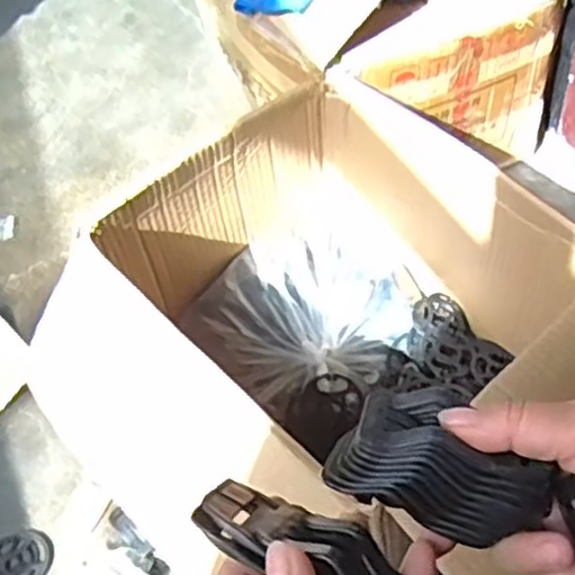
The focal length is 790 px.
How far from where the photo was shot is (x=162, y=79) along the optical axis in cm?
124.9

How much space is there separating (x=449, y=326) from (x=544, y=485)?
0.55 meters

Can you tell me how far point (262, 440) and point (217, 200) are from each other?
1.043 feet

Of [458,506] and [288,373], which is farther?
[288,373]

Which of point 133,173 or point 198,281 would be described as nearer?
point 198,281

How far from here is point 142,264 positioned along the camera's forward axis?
2.518 feet

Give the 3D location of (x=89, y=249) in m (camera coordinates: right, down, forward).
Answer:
(-0.167, -0.033, 0.683)

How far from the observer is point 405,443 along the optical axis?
0.29 m

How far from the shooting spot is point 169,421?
0.60m

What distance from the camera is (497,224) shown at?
27.80 inches

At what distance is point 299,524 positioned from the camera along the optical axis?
0.940 feet

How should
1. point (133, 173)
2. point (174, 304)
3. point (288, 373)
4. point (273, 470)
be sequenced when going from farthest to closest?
point (133, 173) > point (174, 304) > point (288, 373) > point (273, 470)

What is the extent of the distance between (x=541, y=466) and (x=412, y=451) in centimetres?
4.8

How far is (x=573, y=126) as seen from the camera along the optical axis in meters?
1.00

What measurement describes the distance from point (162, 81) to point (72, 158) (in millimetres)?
208

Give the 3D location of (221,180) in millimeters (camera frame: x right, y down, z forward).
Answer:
(-64, -105, 781)

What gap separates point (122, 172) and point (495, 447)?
0.91m

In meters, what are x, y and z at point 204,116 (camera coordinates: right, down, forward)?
(-0.121, -0.253, 1.175)

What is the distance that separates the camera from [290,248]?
0.86 meters

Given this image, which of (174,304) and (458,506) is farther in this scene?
(174,304)

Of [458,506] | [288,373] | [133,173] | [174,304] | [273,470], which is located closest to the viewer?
[458,506]

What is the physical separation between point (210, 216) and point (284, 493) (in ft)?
1.16

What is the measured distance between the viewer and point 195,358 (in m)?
0.59
